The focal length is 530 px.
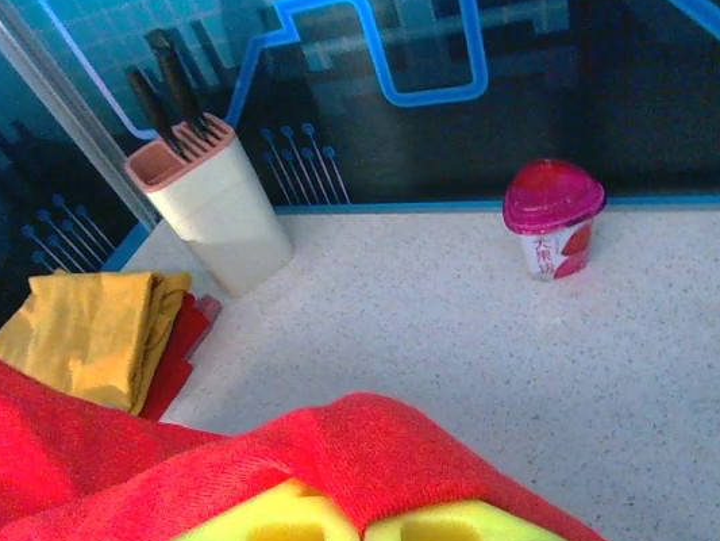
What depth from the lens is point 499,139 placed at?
2.162 feet

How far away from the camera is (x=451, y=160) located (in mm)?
707

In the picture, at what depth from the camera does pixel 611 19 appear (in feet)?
1.713

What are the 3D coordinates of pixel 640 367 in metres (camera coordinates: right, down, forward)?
(0.260, 0.089, 0.484)

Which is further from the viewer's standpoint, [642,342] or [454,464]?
[642,342]

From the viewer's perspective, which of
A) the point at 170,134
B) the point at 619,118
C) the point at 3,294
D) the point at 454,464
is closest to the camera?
the point at 454,464

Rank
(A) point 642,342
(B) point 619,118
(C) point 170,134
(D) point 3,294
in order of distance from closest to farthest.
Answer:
1. (A) point 642,342
2. (B) point 619,118
3. (C) point 170,134
4. (D) point 3,294

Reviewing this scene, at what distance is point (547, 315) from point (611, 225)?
0.150 m

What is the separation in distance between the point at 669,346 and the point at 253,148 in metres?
0.615

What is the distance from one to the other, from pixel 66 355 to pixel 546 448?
1.794 feet

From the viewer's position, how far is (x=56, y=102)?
847 mm

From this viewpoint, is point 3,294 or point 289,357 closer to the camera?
point 289,357

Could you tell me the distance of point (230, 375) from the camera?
2.115 ft

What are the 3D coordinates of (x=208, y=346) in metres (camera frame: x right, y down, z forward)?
(-0.200, 0.101, 0.693)

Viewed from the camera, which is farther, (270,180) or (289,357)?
(270,180)

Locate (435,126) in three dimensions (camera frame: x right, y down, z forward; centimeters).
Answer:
(9.6, -18.2, 67.9)

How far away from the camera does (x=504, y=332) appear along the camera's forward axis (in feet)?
1.840

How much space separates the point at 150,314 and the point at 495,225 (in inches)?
17.31

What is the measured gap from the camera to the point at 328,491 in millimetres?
74

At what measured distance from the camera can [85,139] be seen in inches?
35.28

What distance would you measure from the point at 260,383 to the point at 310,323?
0.096m

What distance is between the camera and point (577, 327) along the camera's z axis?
535 millimetres

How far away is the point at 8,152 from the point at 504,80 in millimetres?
722
